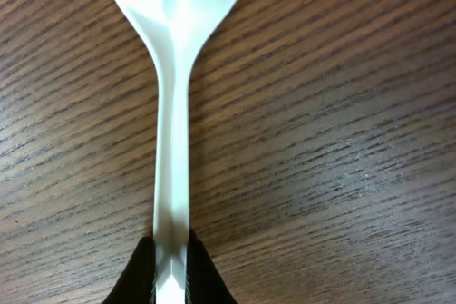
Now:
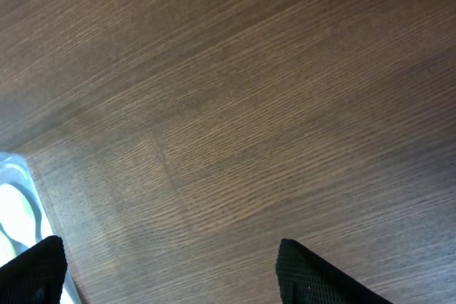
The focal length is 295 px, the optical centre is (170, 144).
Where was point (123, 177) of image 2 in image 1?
out of view
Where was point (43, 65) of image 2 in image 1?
out of view
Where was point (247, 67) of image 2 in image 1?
out of view
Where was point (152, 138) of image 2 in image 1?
out of view
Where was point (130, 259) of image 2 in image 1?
out of view
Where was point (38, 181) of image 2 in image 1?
out of view
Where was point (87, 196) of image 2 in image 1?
out of view
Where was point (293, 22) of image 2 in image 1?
out of view
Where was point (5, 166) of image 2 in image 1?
out of view
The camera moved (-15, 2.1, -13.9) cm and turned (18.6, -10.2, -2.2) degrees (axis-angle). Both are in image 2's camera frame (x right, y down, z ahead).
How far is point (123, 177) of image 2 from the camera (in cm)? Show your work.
In image 1: out of view, so can't triangulate
Depth by eye ~ 26.9 cm
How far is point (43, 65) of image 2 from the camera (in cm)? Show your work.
In image 1: out of view, so can't triangulate
Depth by eye ~ 28.9 cm
